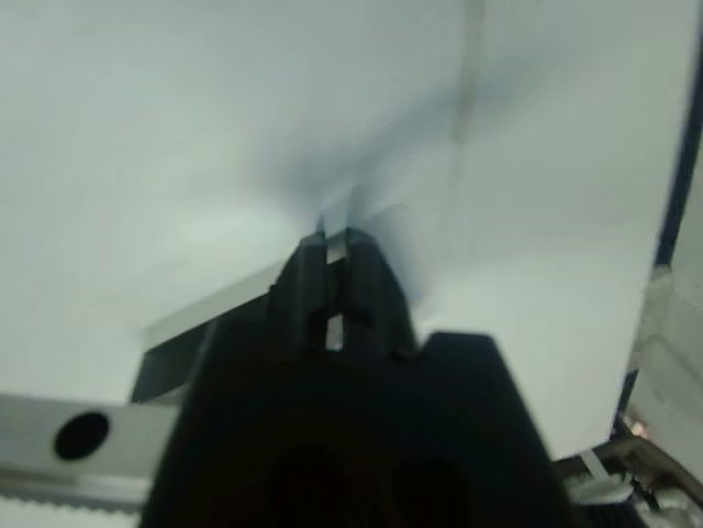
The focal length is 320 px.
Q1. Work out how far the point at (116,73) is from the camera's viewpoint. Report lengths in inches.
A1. 2.9 inches from the camera.

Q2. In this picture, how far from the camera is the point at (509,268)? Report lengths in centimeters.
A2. Somewhere near 13.6 centimeters.

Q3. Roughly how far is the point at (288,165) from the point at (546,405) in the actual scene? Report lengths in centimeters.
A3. approx 27.1 centimeters

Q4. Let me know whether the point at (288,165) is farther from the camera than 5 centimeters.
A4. Yes

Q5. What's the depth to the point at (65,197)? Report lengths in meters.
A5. 0.092 meters or so.

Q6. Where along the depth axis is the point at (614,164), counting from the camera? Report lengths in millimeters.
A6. The point at (614,164) sits about 107 millimeters away.

